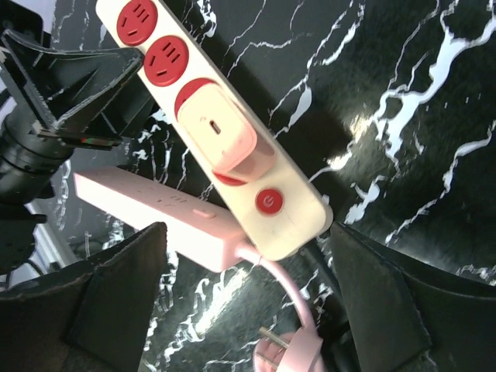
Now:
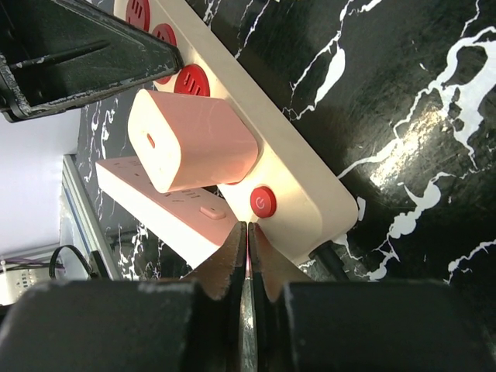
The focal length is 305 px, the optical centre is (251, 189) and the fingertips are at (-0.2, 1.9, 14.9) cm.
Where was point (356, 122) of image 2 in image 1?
[319, 142]
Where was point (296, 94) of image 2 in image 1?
[273, 118]
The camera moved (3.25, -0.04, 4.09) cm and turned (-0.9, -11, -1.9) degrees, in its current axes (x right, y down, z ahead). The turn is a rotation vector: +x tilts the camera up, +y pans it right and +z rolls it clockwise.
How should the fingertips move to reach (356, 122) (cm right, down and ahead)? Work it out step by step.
Same point in image 1: (319, 142)
Lens distortion: small
With the camera's turn undone = (319, 142) rotated by (0.9, 11, 1.9) degrees = (386, 137)
Parallax in x = 386 - 356 = 30 px
Pixels from centre = 386 - 251 = 135 px
Depth = (focal length * move right - pixels from centre * move ahead) / parallax = (305 * 3.25 - 135 * 4.09) / 30 = (991.25 - 552.15) / 30 = 439.1 / 30 = 14.6 cm
Right of the camera = (x - centre x) * depth / focal length = (356 - 251) * 14.6 / 305 = 5.0 cm
Down from the camera = (y - centre y) * depth / focal length = (122 - 189) * 14.6 / 305 = -3.2 cm
From the fingertips = (right, down, depth) - fingertips = (5.0, -3.2, 14.6) - (-0.2, 1.9, 14.9) = (5.2, -5.1, -0.3) cm
Is that point where the fingertips would close? no
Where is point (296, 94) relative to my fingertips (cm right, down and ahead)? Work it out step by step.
Same point in image 1: (273, 118)
Lens distortion: small
With the camera's turn undone = (273, 118) rotated by (0.9, 11, 1.9) degrees = (336, 112)
Parallax in x = 336 - 296 = 40 px
Pixels from centre = 336 - 251 = 85 px
Depth = (focal length * move right - pixels from centre * move ahead) / parallax = (305 * 3.25 - 85 * 4.09) / 40 = (991.25 - 347.65) / 40 = 643.6 / 40 = 16.1 cm
Right of the camera = (x - centre x) * depth / focal length = (296 - 251) * 16.1 / 305 = 2.4 cm
Down from the camera = (y - centre y) * depth / focal length = (94 - 189) * 16.1 / 305 = -5.0 cm
From the fingertips = (right, down, depth) - fingertips = (2.4, -5.0, 16.1) - (-0.2, 1.9, 14.9) = (2.6, -6.9, 1.2) cm
Is that point where the fingertips would close? no
